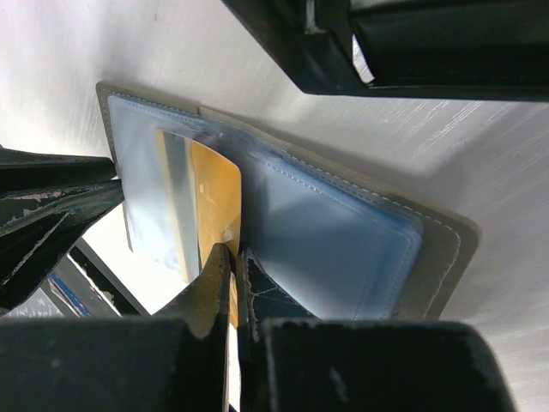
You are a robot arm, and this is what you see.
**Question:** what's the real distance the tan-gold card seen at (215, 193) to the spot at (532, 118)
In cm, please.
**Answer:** 9.5 cm.

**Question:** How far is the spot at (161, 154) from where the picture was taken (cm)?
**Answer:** 15.6 cm.

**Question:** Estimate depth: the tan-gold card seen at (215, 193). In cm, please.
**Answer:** 13.9 cm.

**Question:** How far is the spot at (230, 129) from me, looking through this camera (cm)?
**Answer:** 13.4 cm.

